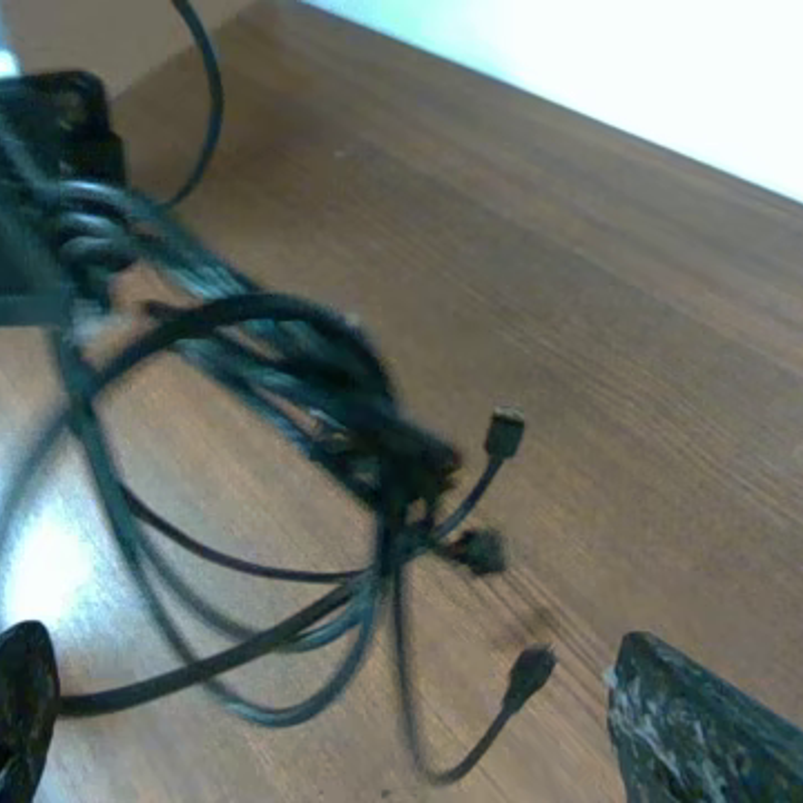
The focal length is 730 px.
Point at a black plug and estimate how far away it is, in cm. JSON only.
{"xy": [531, 670], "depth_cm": 44.4}
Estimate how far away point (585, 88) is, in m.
0.691
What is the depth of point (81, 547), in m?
0.584
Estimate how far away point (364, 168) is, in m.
0.751
